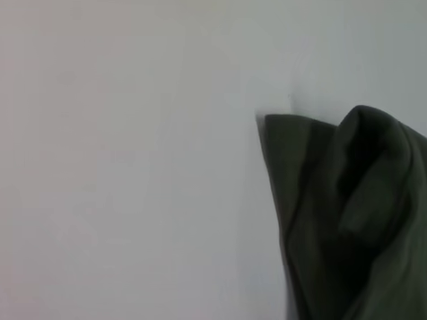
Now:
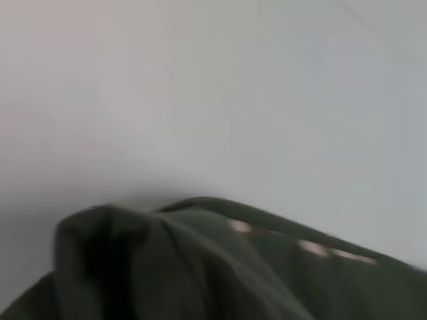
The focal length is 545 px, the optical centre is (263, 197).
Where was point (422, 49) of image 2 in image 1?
out of view
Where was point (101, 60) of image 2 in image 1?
out of view
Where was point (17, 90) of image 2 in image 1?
out of view
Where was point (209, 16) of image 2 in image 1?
out of view
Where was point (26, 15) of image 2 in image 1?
out of view
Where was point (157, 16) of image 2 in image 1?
out of view
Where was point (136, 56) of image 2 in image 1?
out of view
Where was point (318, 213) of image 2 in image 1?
out of view
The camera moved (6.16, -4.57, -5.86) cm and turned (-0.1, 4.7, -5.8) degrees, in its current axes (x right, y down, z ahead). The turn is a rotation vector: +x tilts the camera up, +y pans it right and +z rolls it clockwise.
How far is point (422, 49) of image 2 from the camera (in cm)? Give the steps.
Match in image 1: out of view, so can't triangulate
Estimated depth ≈ 57.4 cm
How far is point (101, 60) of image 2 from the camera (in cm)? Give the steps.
Match in image 1: out of view, so can't triangulate
Estimated depth ≈ 29.0 cm
